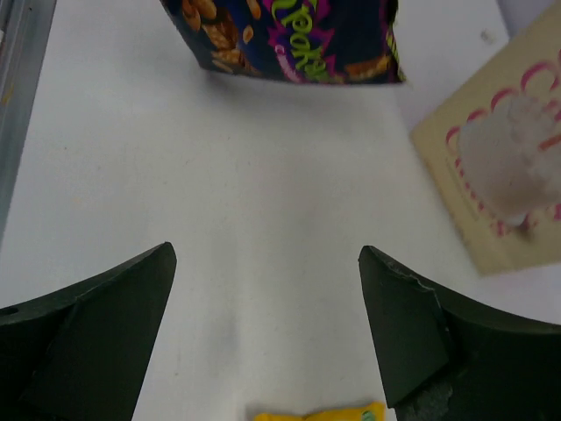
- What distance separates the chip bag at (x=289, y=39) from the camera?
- ~28.9 cm
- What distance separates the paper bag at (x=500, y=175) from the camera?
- ~35.2 cm
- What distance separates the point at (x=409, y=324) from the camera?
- ~9.5 cm
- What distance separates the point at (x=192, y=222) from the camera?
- ~34.5 cm
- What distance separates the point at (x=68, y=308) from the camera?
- ~7.9 cm
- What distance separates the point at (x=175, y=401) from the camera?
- ~29.1 cm
